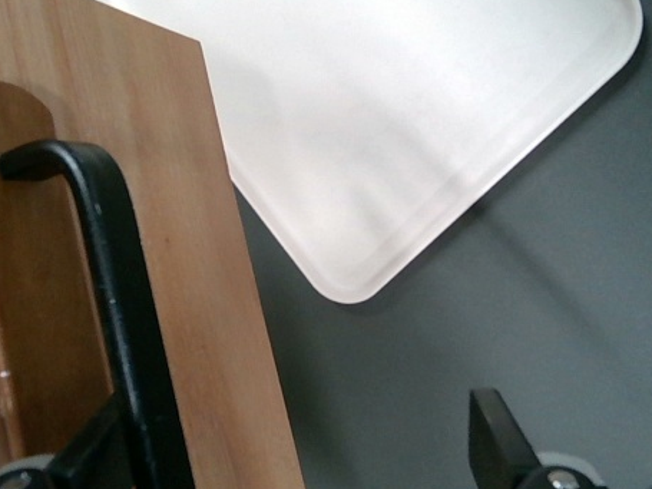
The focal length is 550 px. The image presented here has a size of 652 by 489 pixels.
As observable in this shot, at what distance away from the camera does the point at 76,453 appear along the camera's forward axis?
0.378 feet

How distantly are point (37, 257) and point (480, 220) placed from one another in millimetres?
273

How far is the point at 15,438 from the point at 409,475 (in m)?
0.315

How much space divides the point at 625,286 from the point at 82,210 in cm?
30.4

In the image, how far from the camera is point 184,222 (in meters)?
0.204

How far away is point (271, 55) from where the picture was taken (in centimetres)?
40.6

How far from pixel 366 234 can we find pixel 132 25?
0.223 meters

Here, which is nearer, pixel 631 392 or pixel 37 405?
pixel 37 405

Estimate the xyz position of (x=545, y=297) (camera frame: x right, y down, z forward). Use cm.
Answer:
(13.6, 3.3, 34.2)

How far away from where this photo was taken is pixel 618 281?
32.3 cm

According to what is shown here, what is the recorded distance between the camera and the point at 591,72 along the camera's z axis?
1.035 feet

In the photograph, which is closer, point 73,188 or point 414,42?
point 73,188

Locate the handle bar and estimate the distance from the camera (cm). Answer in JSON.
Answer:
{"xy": [122, 340], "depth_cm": 12.7}

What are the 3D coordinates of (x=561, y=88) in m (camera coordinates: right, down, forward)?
(0.142, -0.094, 0.324)

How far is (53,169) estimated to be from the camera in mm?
137

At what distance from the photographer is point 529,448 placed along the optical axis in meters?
0.111

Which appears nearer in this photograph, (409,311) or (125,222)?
(125,222)

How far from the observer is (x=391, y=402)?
39.5 cm
